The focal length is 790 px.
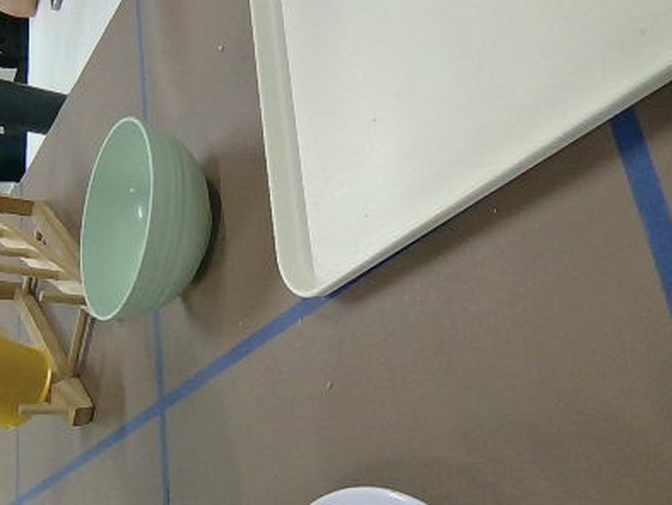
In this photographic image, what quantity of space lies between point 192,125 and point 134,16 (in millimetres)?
196

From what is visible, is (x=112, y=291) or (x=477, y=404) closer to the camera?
(x=477, y=404)

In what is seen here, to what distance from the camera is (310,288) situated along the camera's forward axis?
40.4 cm

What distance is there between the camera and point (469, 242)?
32.4cm

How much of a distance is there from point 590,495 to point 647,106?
0.13 metres

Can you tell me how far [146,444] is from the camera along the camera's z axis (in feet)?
1.89

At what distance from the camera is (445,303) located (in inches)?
13.06

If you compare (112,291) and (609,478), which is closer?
(609,478)

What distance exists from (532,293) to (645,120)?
2.87 inches

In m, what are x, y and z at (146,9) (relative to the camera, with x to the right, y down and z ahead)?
(-0.165, -0.211, 0.690)

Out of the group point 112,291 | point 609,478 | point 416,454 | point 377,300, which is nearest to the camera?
point 609,478

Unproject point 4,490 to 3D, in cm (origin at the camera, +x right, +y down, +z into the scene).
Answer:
(-38.6, 27.7, 91.2)

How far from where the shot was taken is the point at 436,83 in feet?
1.16

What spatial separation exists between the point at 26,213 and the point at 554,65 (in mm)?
737

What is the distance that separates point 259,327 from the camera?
18.17 inches

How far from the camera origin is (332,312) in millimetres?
400

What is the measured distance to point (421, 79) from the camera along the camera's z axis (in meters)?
0.36

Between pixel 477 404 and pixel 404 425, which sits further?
pixel 404 425

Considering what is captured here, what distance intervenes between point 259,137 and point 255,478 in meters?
0.20

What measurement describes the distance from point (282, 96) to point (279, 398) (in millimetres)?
173

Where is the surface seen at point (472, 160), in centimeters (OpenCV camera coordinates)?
(5.6, -3.8, 32.6)

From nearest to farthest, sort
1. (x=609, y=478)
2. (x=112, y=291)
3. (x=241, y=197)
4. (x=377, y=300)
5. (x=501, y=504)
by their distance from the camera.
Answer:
(x=609, y=478) → (x=501, y=504) → (x=377, y=300) → (x=241, y=197) → (x=112, y=291)

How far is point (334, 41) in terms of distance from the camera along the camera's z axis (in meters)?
0.43
